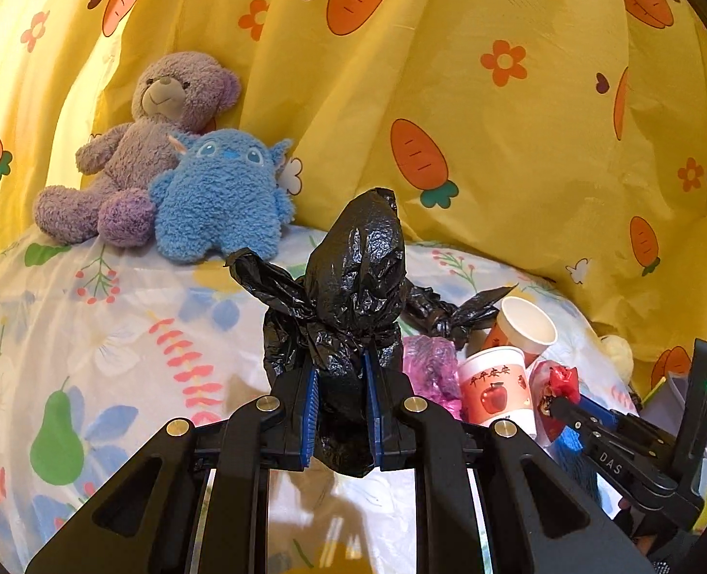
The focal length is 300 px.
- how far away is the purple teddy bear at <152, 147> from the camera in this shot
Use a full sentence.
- In camera coordinates, the purple teddy bear at <152, 147> has a depth of 34.1 centimeters.
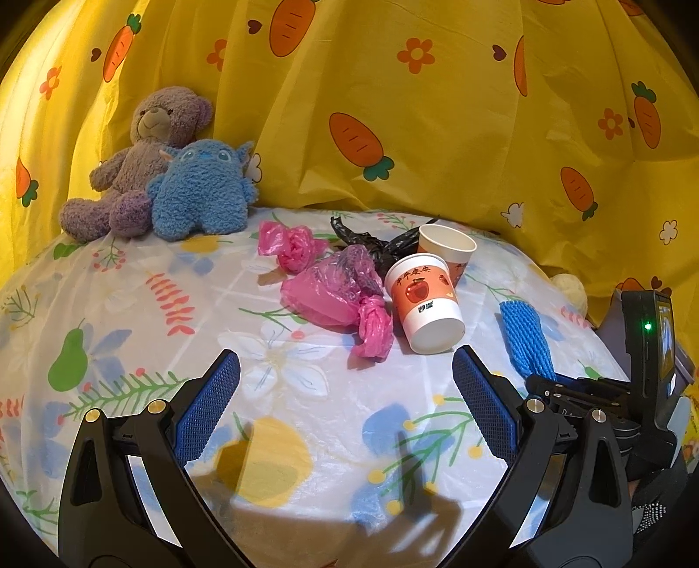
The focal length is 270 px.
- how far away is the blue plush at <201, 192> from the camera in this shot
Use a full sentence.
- In camera coordinates, the blue plush at <201, 192> has a depth of 35.8 centimeters.
